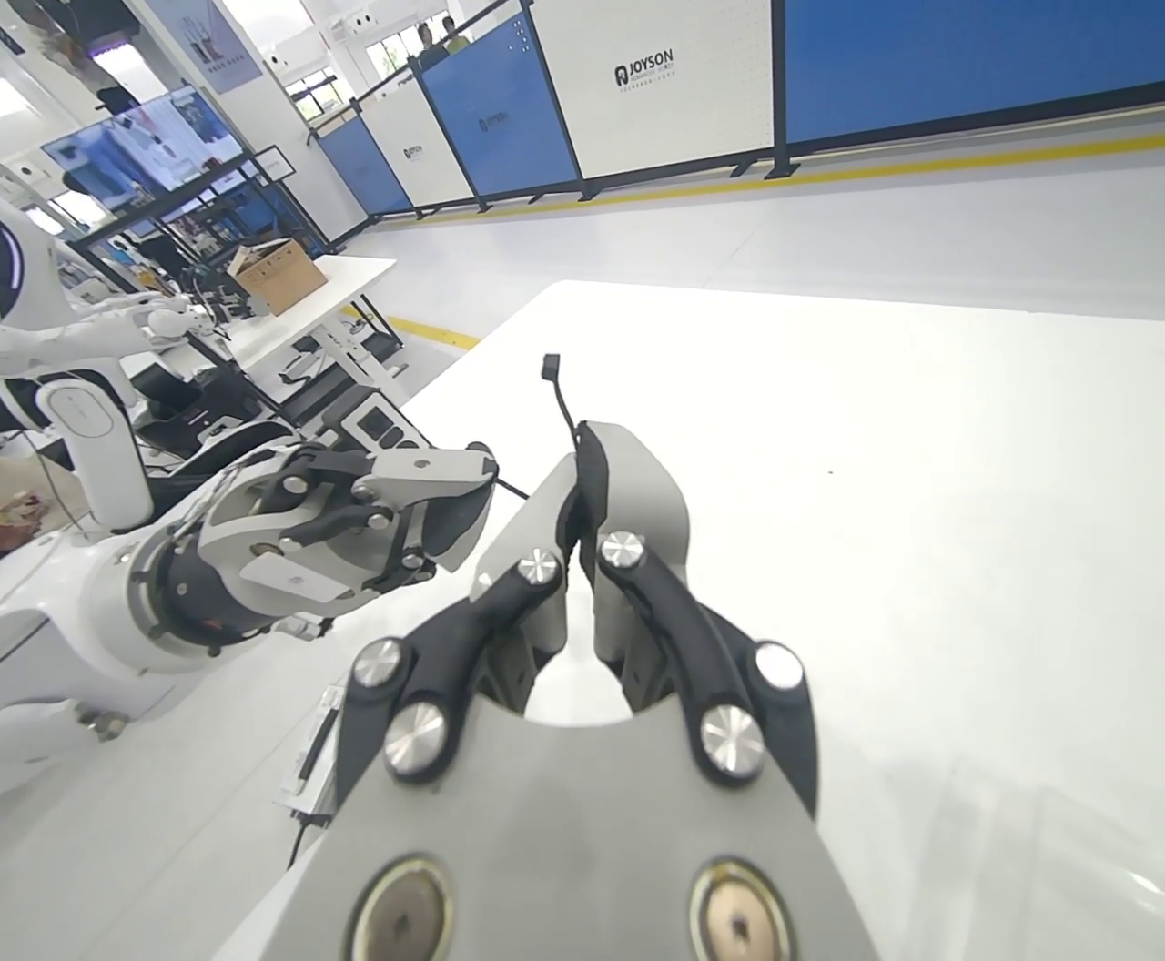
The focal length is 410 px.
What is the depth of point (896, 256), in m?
1.453
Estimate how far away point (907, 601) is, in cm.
24.9
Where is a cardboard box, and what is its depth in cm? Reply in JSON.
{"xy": [277, 265], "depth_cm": 136.2}
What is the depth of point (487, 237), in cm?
305.6
